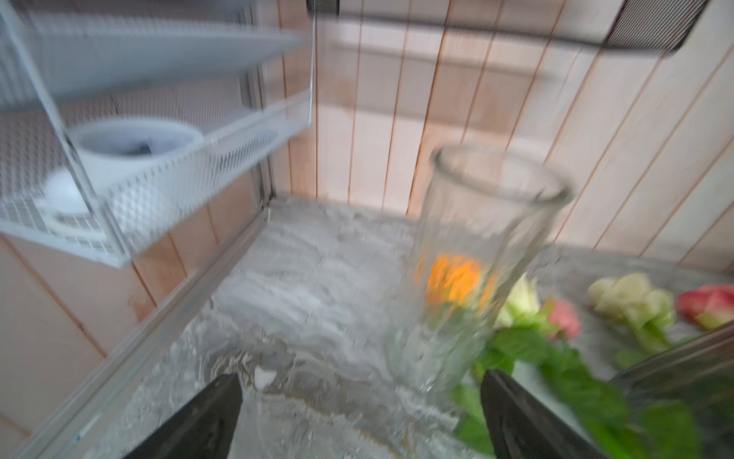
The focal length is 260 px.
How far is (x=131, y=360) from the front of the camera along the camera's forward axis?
0.792 feet

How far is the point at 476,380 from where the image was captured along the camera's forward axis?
0.806ft

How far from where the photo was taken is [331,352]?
0.26 metres

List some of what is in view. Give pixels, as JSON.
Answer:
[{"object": "clear vase", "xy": [496, 187]}, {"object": "orange rose", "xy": [452, 280]}]

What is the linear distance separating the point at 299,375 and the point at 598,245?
49.4 cm

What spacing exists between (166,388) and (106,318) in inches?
4.92

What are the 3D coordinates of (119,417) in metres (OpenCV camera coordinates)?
(-0.195, 0.138, 0.207)

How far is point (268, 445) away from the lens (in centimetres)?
19.9

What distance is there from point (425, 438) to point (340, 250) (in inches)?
9.11

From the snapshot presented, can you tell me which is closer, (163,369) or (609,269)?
(163,369)

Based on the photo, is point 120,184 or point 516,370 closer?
point 120,184

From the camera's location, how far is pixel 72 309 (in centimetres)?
25.1

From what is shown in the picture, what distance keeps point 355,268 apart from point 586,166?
40.5 cm

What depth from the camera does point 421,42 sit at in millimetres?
378

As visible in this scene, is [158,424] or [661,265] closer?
[158,424]

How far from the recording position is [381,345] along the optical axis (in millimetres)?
269

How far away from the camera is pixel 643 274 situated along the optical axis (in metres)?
0.38

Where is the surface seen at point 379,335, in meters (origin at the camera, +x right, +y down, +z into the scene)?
(0.020, 0.102, 0.278)
